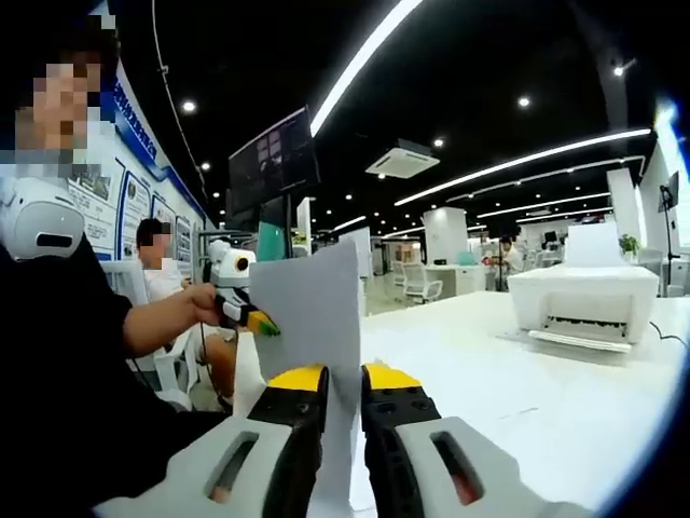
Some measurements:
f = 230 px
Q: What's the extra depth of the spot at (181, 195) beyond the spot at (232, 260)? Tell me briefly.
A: Estimated 2.7 m.
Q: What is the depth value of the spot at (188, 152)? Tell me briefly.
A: The depth is 2.6 m.
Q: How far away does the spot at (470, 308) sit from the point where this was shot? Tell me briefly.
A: Looks like 0.8 m.
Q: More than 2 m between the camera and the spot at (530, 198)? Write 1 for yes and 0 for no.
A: 1
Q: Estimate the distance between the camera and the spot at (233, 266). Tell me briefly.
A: About 0.3 m from the camera.
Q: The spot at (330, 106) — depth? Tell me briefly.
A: Its depth is about 2.0 m.
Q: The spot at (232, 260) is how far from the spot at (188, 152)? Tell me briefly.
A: It comes to 3.6 m.
